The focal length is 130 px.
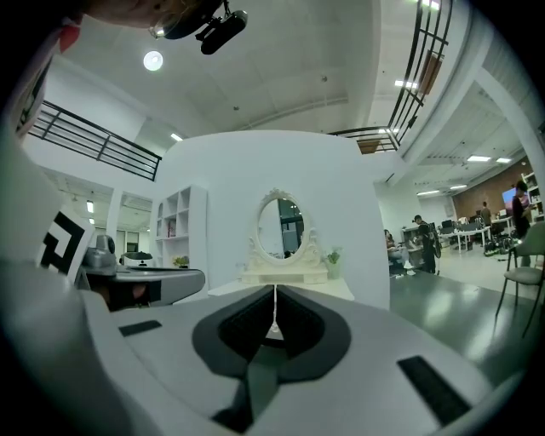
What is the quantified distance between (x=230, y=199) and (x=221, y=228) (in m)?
0.364

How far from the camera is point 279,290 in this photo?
0.094 metres

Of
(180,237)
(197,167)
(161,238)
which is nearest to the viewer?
(180,237)

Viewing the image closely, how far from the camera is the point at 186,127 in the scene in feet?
11.590

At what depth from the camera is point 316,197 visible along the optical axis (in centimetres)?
115.5

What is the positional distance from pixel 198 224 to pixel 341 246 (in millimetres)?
1583

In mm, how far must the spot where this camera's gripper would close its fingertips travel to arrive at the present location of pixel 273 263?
1086

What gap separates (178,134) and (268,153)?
14.632ft

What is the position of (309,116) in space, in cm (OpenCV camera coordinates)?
(132.7, -404.6, 414.9)

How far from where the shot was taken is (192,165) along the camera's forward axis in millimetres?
1946

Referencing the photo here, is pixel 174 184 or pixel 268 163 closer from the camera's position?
pixel 268 163

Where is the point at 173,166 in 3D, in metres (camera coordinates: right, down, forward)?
(-2.184, -1.141, 2.215)

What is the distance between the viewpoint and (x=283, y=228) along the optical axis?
4.065ft

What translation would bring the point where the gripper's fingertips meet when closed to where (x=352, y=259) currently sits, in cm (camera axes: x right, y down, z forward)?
(65.5, 27.8, 85.5)

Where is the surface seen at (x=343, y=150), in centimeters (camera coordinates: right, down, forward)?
(71.2, -72.8, 116.2)

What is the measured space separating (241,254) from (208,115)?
5.470 meters

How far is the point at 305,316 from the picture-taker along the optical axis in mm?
63

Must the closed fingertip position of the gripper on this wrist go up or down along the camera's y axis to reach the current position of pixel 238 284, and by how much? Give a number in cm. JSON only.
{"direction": "down", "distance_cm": 53.2}

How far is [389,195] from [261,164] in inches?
157.64

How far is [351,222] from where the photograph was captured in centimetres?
102.4

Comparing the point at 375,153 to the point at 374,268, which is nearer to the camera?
the point at 374,268

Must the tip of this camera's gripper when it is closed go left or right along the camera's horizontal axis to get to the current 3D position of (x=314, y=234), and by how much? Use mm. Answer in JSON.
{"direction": "right", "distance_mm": 340}

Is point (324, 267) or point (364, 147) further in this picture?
point (364, 147)

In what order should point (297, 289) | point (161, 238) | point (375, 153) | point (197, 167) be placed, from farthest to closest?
point (375, 153) → point (197, 167) → point (161, 238) → point (297, 289)

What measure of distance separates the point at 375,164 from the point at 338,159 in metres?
2.663

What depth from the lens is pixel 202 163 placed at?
185.4cm

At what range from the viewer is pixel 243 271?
124.5 cm
